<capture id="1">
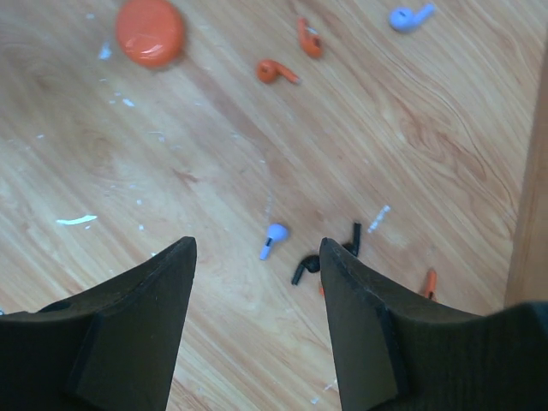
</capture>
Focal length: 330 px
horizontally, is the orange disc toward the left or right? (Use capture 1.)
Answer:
Left.
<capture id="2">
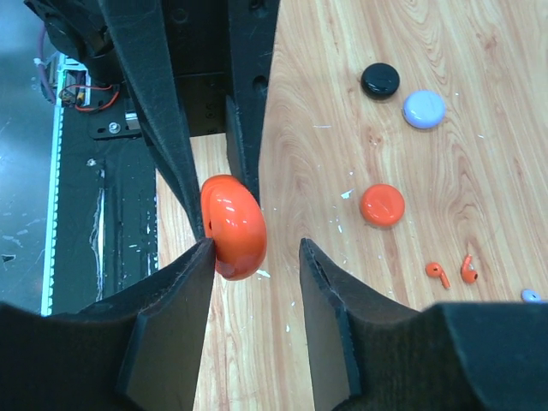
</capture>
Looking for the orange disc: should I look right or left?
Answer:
Right.
